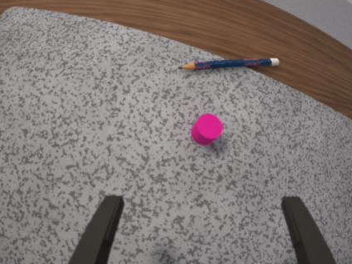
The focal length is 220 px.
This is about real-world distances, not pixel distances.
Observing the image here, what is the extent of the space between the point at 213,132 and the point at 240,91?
69 millimetres

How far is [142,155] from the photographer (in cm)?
16.7

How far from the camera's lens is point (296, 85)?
24.0cm

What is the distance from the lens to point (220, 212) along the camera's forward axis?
16.2cm

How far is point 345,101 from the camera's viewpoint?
26.2 cm

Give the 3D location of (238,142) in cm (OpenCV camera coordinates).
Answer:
(5.6, 1.0, 18.9)

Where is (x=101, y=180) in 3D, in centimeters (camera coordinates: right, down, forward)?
(-5.5, 3.5, 15.3)

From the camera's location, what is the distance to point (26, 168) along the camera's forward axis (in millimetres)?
142

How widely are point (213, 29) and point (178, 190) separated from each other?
18.9 centimetres

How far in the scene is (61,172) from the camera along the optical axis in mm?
148

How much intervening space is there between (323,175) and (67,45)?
301mm

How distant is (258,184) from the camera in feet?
0.58

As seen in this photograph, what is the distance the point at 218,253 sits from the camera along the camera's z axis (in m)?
0.15

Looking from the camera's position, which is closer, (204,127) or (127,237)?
(127,237)

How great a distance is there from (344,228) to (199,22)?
0.30 meters
